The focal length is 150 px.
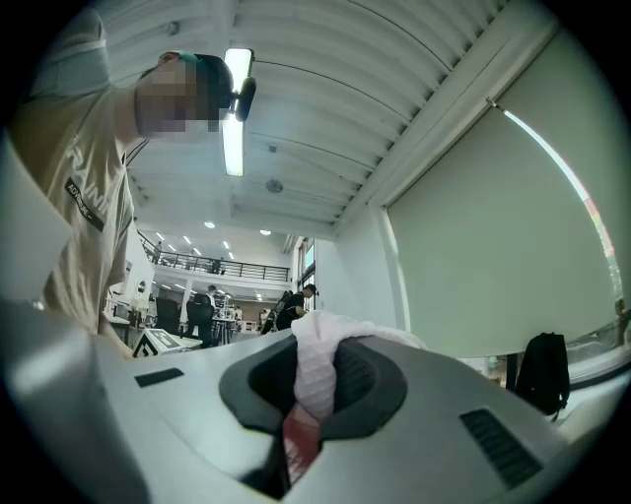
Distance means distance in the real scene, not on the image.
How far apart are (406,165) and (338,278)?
1.984 m

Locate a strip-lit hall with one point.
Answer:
[207, 285]

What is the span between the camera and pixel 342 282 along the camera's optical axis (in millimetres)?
2470

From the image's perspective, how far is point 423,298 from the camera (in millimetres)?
1261

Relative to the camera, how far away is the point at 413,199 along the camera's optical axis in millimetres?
1491

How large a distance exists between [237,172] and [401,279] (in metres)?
2.141

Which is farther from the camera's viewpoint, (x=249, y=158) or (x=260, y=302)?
(x=260, y=302)

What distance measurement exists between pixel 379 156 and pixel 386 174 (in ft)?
0.846

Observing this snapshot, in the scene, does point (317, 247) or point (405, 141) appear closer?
point (405, 141)

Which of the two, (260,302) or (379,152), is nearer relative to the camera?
(379,152)

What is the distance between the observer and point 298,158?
64.39 inches

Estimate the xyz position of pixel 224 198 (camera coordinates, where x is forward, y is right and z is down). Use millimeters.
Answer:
(1911, -1359, -808)

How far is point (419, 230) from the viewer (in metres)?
1.402

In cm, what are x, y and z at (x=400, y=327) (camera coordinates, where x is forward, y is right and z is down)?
(128.2, 83.8, 74.2)

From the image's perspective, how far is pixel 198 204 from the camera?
216.9 cm

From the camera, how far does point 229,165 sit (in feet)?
4.162

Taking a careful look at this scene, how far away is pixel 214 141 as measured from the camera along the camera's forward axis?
127.3 centimetres

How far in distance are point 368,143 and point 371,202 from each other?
790 millimetres
